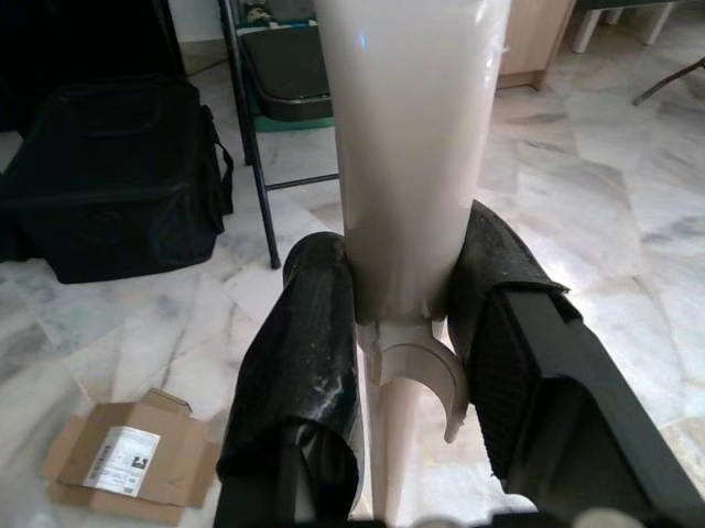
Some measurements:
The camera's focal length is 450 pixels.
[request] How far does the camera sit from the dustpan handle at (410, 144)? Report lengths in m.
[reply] 0.062 m
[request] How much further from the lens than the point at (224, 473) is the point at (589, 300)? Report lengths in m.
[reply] 0.917 m
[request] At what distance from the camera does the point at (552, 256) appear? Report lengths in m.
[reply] 1.076 m
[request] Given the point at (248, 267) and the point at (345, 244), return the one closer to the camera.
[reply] the point at (345, 244)
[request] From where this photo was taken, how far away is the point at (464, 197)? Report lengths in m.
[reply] 0.071 m
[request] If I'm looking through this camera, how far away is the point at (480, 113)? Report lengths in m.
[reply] 0.065 m
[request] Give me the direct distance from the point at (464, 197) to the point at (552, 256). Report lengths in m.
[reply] 1.105 m
